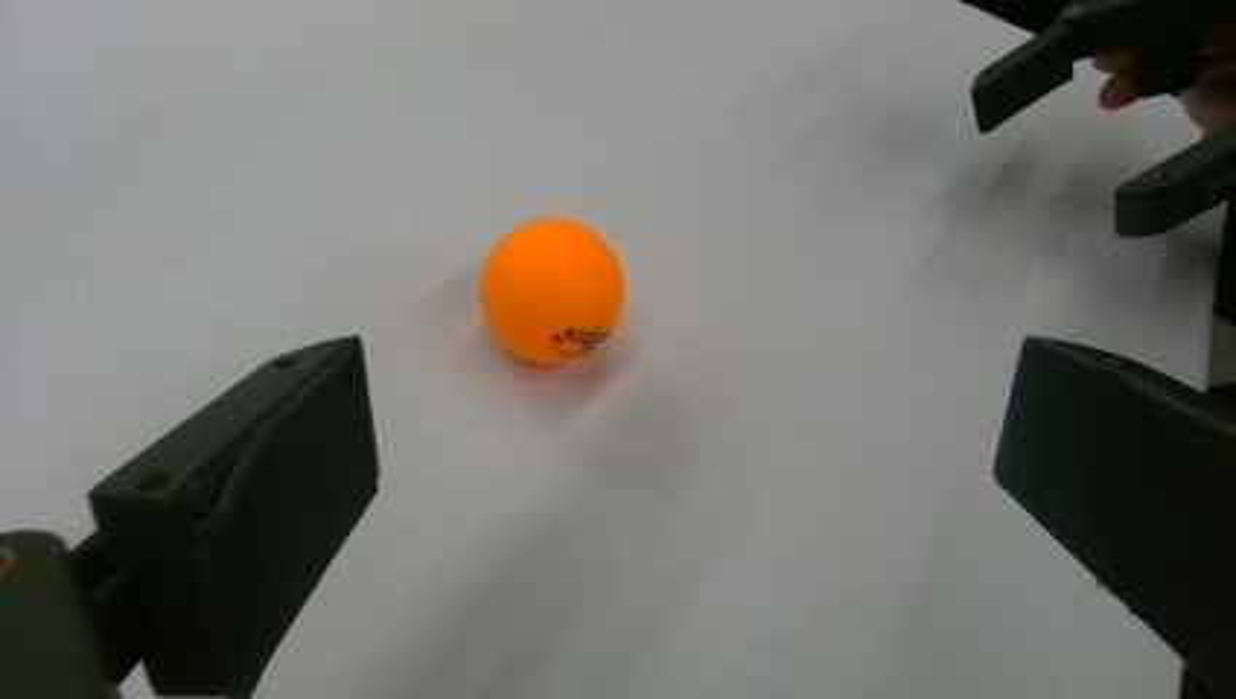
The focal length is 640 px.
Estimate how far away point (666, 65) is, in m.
0.30
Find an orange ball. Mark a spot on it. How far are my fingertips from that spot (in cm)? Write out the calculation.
Where the fingertips would meet: at (674, 361), depth ≈ 11.2 cm
Orange ball: at (555, 292), depth ≈ 16.1 cm
Ahead = object depth − fingertip depth = 16.1 − 11.2 = 4.9 cm
Right of the fingertips ≈ -2.6 cm
Down from the fingertips ≈ -1.7 cm
Total distance = √(ahead² + right² + down²) = √(4.9² + (-2.6)² + (-1.7)²) = 5.8 cm
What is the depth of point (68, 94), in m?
0.22
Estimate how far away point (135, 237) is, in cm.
18.9
